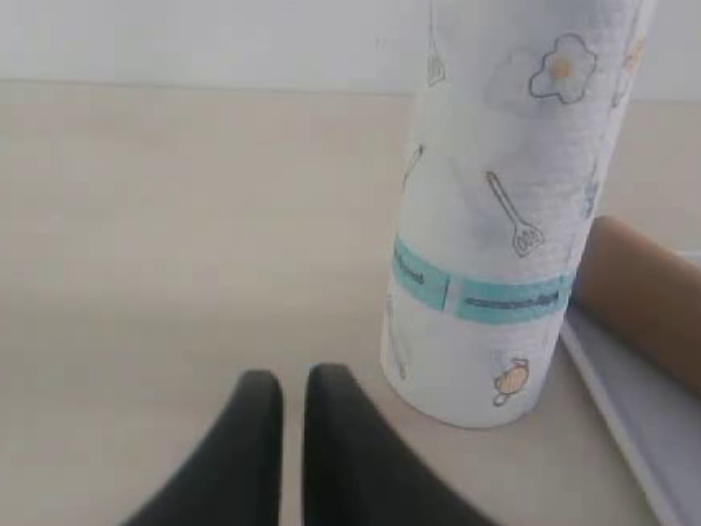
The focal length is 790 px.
Prompt: Compare the depth of pixel (293, 240) and pixel (616, 33). Which is farther? Use a full sentence.
Response: Comparing pixel (293, 240) with pixel (616, 33), the object at greater depth is pixel (293, 240).

Prompt: nearer the camera? pixel (531, 60) or pixel (282, 23)
Use a full sentence.
Response: From the camera's viewpoint, the closer of pixel (531, 60) and pixel (282, 23) is pixel (531, 60).

Prompt: Tell which is farther away: pixel (463, 358) or pixel (318, 284). Use a full sentence.
Response: Of pixel (463, 358) and pixel (318, 284), the more remote from the camera is pixel (318, 284).

